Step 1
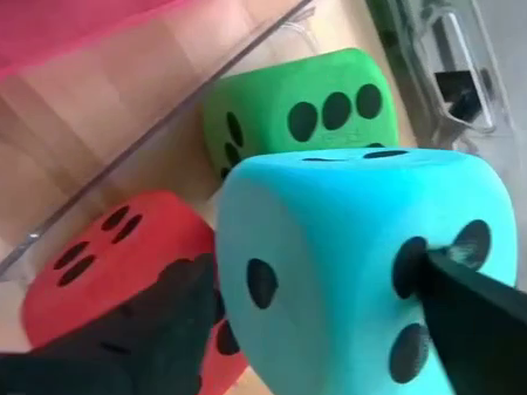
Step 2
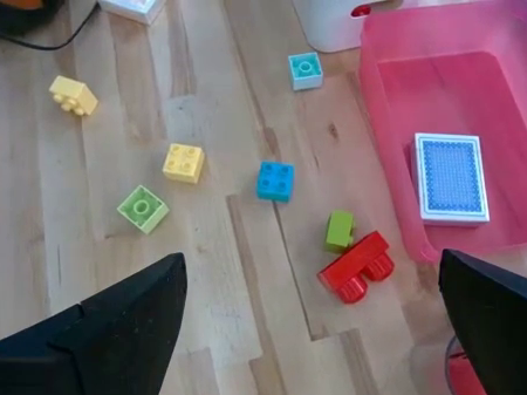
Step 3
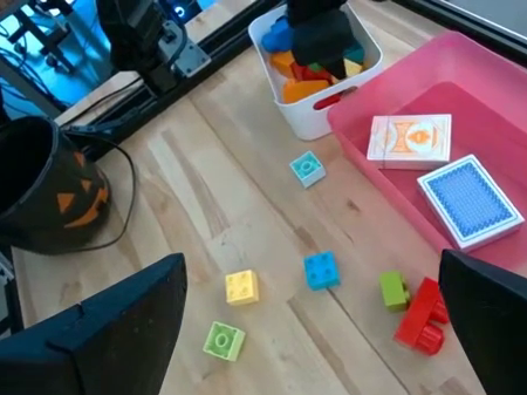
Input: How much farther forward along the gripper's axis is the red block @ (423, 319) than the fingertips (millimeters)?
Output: ~188 millimeters
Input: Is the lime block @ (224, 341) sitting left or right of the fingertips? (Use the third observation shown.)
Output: left
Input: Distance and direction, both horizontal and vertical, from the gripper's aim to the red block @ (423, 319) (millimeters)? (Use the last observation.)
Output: right: 111 millimeters, then down: 157 millimeters
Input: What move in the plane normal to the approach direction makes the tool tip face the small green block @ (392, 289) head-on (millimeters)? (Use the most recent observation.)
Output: right: 90 millimeters, then down: 143 millimeters
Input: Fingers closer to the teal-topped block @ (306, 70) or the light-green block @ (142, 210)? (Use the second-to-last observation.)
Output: the light-green block
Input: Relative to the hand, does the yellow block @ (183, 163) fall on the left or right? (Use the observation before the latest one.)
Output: left
